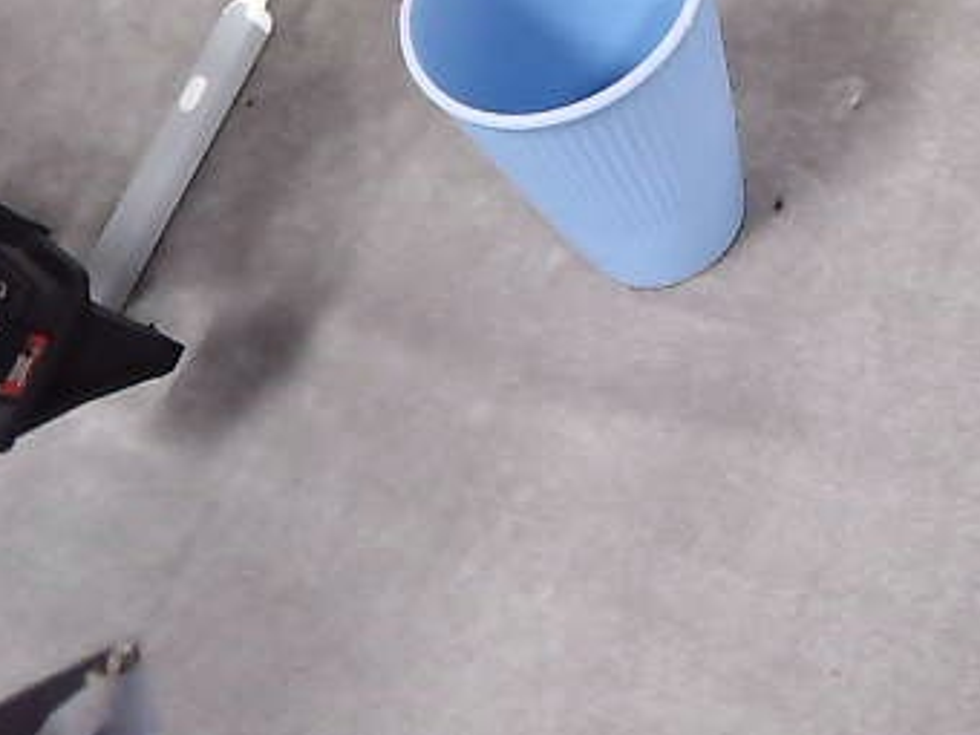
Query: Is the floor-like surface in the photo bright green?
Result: No, it's greyish
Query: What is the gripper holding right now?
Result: Nothing
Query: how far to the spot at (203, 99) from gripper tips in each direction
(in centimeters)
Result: left by 15.2; up by 1.1; forward by 38.4
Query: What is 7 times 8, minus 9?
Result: 7 times 8 is 56, and taking away 9 leaves 47.
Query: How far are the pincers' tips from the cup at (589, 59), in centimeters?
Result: 30.4
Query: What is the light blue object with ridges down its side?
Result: A cup
